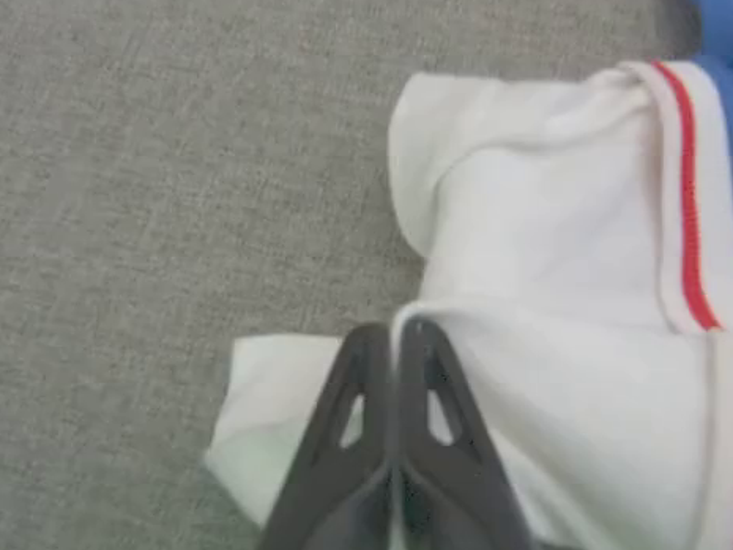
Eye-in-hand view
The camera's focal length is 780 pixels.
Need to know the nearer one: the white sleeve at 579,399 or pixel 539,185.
white sleeve at 579,399
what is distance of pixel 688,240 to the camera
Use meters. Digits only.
0.144
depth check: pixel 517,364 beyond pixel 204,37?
no
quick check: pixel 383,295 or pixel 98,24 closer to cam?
pixel 383,295
